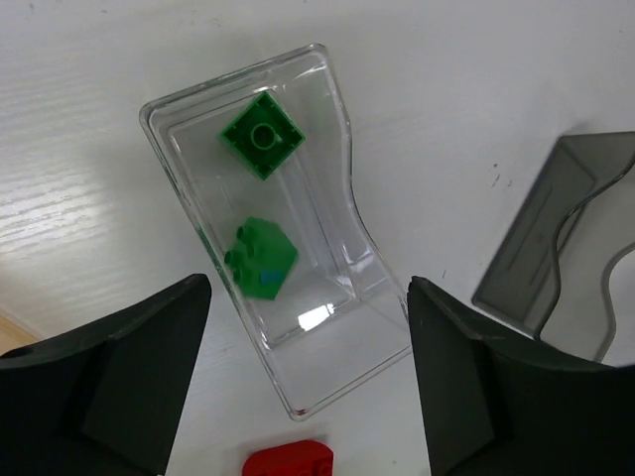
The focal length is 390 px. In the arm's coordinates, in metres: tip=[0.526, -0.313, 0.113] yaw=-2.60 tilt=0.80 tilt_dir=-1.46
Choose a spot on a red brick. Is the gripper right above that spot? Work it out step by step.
Red brick: at (289, 462)
Going straight down, the gripper lands at: (266, 258)
Gap right in the picture ≈ 0.022 m
Gap up in the picture ≈ -0.148 m
Picture right, in the arm's axes = (cos(yaw), sin(yaw)) = (cos(-2.60), sin(-2.60)) = (-0.857, -0.516)
Picture up, in the arm's axes = (-sin(yaw), cos(yaw)) = (0.516, -0.857)
Move = gap right * picture right + gap up * picture up = 0.022 * (-0.857, -0.516) + (-0.148) * (0.516, -0.857) = (-0.095, 0.115) m
New position = tip + move = (0.526, -0.313) + (-0.095, 0.115) = (0.431, -0.198) m
Length of the move = sqrt((-0.095)^2 + 0.115^2) = 0.149 m
Lined up (within 0.02 m)? 0.149 >= 0.02, so no
